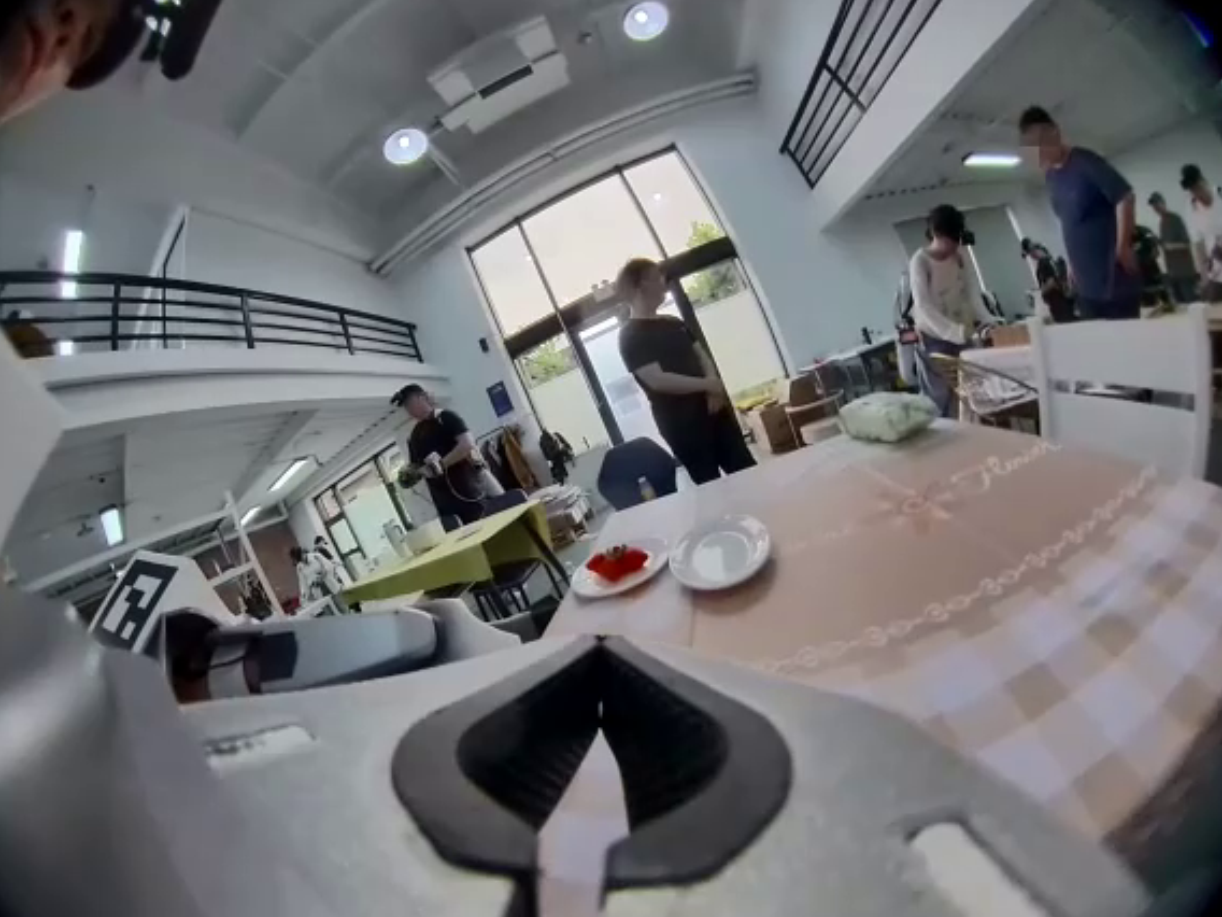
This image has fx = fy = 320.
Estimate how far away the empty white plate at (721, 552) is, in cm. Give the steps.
True span ≈ 11.8 cm
Edge pixels: (672, 570), (768, 538)
Span in the image = √((768 - 672)² + (570 - 538)²) = 101 px
Distance from the camera = focal length × true span / span in the image = 320 × 11.8 / 101 = 37.4 cm
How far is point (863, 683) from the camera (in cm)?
14.7
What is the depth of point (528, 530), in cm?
171.0
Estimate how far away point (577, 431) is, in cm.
431.7
